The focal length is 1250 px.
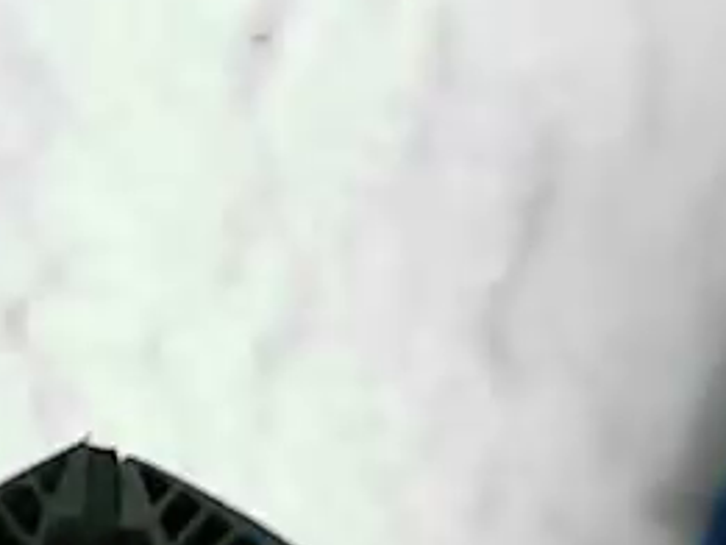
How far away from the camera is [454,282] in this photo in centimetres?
18.6

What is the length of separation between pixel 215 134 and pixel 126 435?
5.2cm

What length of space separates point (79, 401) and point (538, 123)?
7.8 cm

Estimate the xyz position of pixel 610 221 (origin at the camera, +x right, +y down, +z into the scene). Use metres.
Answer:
(0.034, -0.007, 0.185)

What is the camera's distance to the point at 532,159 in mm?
178

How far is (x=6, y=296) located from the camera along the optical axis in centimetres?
17.8

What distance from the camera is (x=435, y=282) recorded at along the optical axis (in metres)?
0.19

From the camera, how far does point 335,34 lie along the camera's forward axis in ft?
0.54

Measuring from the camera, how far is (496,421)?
0.20 meters

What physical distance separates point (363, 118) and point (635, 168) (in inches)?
1.53

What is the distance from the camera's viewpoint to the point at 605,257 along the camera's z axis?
0.615 feet

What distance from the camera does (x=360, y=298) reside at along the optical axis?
18.5 centimetres

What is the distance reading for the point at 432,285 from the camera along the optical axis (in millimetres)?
186

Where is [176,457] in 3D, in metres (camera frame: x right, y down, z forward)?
(-0.029, 0.029, 0.195)

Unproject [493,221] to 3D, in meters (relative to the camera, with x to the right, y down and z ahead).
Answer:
(0.018, -0.007, 0.182)

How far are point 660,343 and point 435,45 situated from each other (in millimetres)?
60
